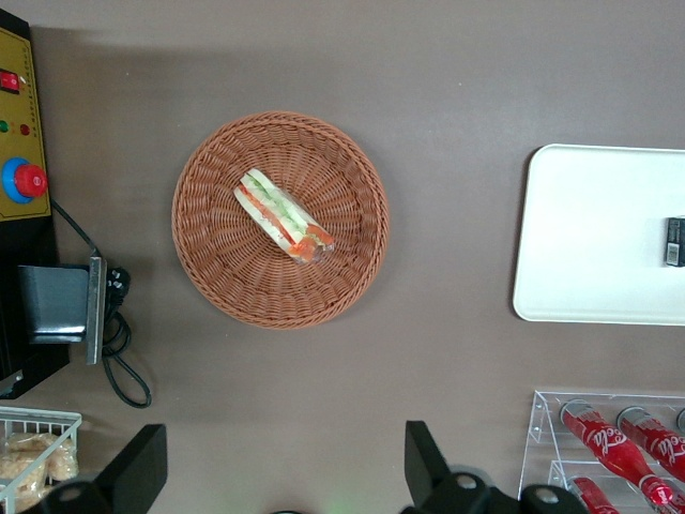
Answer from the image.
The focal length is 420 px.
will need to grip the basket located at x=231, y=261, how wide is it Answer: around 11.4 inches
